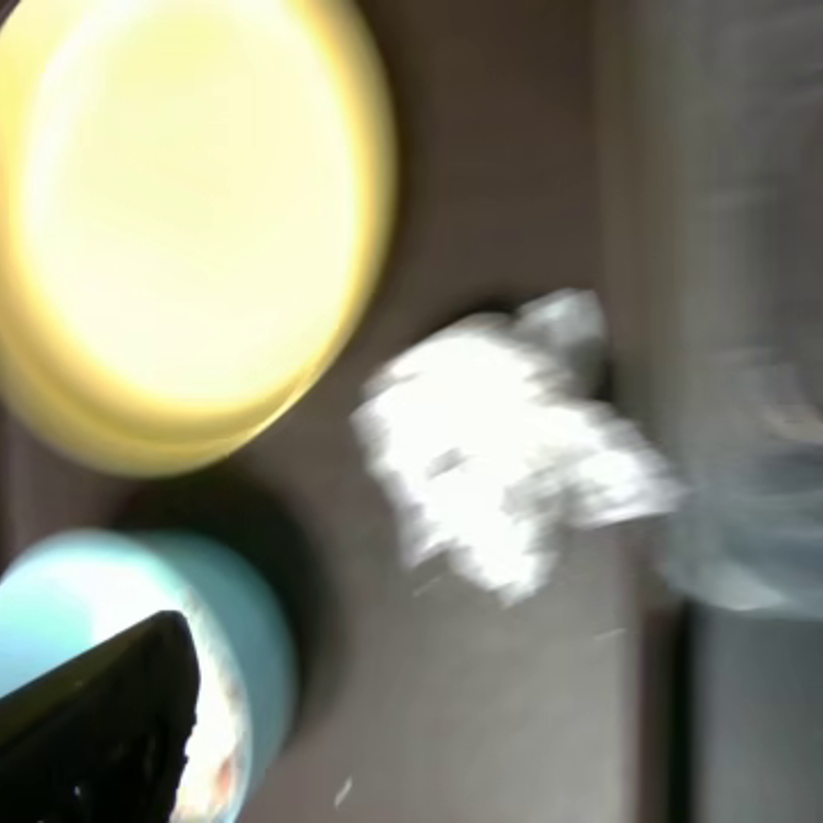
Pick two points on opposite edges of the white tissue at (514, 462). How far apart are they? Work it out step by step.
Real size ≈ 7.9 cm
Endpoints: (455, 326), (554, 554)
Apparent size = sqrt((554 - 455)^2 + (554 - 326)^2) = 249 px
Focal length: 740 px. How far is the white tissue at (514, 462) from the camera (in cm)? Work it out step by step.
Depth = focal length * real size / apparent size = 740 * 7.9 / 249 = 23.5 cm
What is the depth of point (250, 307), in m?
0.26
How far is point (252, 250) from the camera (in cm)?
26.1
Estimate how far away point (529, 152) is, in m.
0.23
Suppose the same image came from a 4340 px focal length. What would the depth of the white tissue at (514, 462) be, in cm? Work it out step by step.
Depth = focal length * real size / apparent size = 4340 * 7.9 / 249 = 137.7 cm
